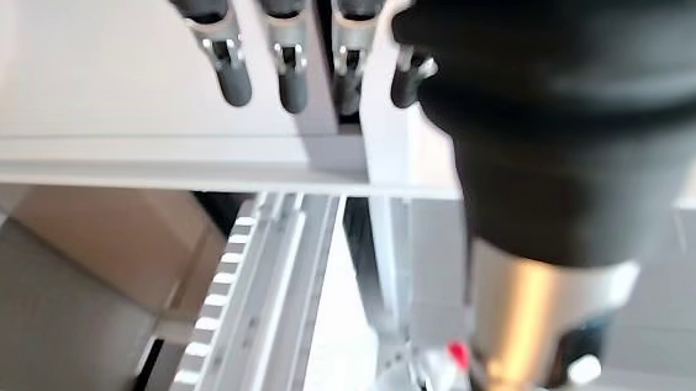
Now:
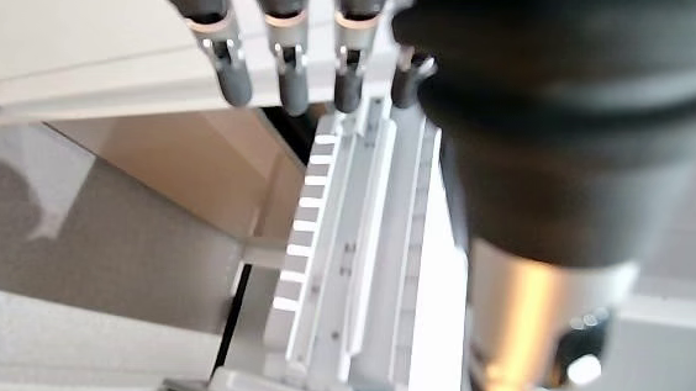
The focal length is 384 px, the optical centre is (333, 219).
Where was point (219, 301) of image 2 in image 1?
[121, 379]
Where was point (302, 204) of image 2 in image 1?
[217, 279]
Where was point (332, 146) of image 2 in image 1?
[250, 227]
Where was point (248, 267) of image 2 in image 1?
[159, 342]
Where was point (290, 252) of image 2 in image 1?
[199, 325]
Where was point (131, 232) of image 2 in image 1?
[33, 298]
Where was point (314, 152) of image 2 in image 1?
[233, 231]
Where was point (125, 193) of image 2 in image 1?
[34, 256]
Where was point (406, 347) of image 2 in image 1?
out of view
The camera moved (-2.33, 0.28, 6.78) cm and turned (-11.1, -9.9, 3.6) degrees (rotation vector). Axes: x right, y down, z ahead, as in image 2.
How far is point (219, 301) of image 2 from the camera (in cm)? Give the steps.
Match in image 1: (121, 379)
Lens distortion: small
Corrected for the turn = (121, 379) rotated by (11.1, 9.9, -3.6) degrees = (217, 298)
Shift in y = 298 − 301 = -3 px, too small to triangulate
Depth ≈ 106.7 cm
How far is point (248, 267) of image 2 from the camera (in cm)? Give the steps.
Match in image 1: (159, 342)
Lens distortion: small
Corrected for the turn = (159, 342) rotated by (11.1, 9.9, -3.6) degrees = (244, 267)
Shift in x = 244 − 248 = -4 px, too small to triangulate
Depth ≈ 110.2 cm
